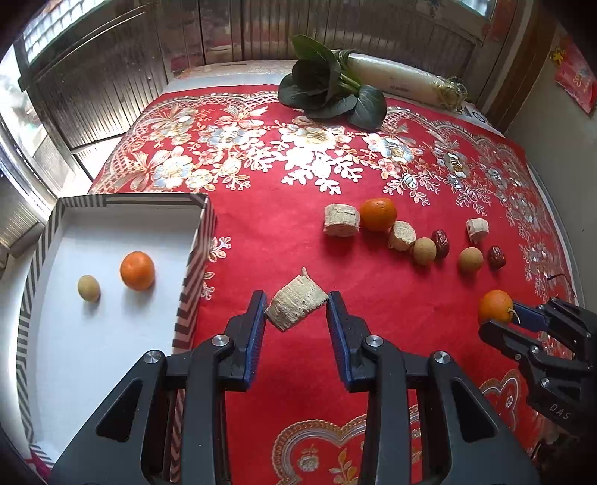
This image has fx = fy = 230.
- Relative to the camera, is the box at [194, 257] farther off than the point at [346, 148]?
- nope
- What is the distance between the camera and the point at [178, 329]? No need to be exact. Don't use digits.
- one hundred twenty-four millimetres
- Distance of the beige chunk at [297, 305] from the lens? No need to be exact. Don't use digits.
- one hundred two millimetres
- In the actual world, the box at [194, 257] is how far from the beige chunk at [297, 305]? No need to be exact. Don't use digits.
- eighty-nine millimetres
- Seen from the camera, which is farther off, the point at [423, 229] or the point at [370, 297]?
- the point at [423, 229]
- Looking at this photo, what's the depth of the point at [159, 261]? No need to be exact. Don't use digits.
- one hundred seventy-seven millimetres
